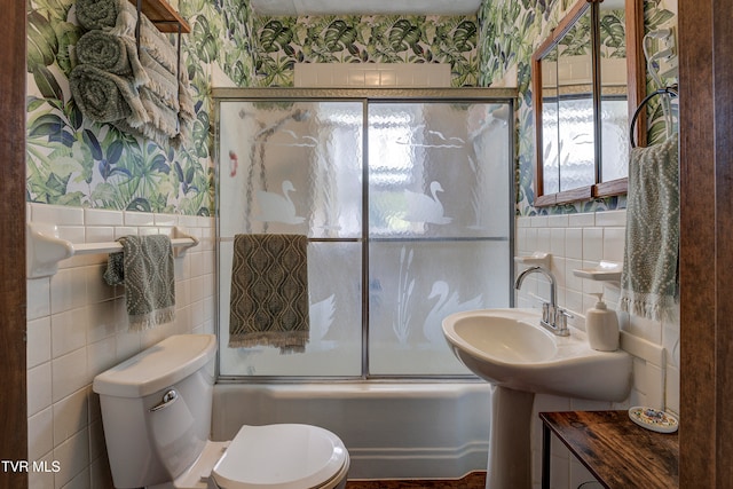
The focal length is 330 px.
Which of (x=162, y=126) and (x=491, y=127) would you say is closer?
(x=162, y=126)

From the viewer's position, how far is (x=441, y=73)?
2.35 meters

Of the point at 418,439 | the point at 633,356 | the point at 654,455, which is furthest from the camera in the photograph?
the point at 418,439

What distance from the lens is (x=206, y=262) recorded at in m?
1.66

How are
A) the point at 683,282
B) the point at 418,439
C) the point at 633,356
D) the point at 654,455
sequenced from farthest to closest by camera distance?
1. the point at 418,439
2. the point at 633,356
3. the point at 654,455
4. the point at 683,282

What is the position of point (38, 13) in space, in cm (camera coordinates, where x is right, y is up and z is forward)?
(-77, 54, 78)

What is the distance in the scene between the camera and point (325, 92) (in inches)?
67.5

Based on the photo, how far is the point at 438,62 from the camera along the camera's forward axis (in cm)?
236

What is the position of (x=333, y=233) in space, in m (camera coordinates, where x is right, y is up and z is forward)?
(-0.17, 0.06, 1.76)

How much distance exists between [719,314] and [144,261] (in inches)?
48.0

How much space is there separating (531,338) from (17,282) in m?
1.39

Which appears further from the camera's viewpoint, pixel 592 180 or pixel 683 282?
pixel 592 180

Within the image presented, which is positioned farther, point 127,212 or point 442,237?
point 442,237

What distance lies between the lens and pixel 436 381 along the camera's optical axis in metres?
1.71

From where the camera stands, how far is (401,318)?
179cm

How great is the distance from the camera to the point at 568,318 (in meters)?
1.24

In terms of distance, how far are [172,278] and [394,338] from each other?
111 centimetres

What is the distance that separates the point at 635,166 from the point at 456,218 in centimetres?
97

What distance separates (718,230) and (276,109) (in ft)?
5.86

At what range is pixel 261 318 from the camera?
159cm

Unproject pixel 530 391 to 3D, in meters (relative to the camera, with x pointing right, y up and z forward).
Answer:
(0.50, -0.45, 1.02)

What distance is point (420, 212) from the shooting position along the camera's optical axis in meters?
1.77

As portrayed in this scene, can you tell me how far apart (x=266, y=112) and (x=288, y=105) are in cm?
12
